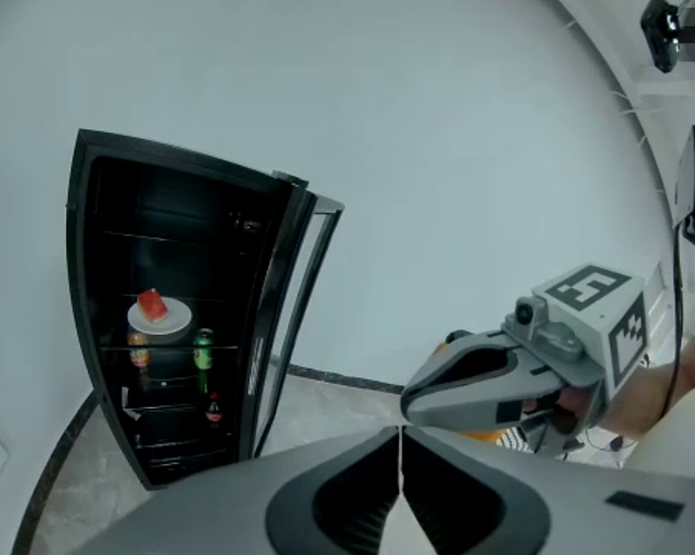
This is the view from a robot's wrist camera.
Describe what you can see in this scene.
A black fridge stands open against a pale wall, with a white plate holding a red piece of food on one shelf and a few drinks below it. On the right, a person's hand holds a grey gripper with black-and-white markers attached to it. The jaws of another grey gripper, the one carrying the camera, fill the bottom of the view.
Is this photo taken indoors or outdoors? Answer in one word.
Indoors
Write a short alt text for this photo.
A gripper camera's view of an open black fridge holding a few drinks and a plate of food, with another gripper at the right.
depth of the small bottle near (213,412)
Measure in centimetres.
around 64.2 centimetres
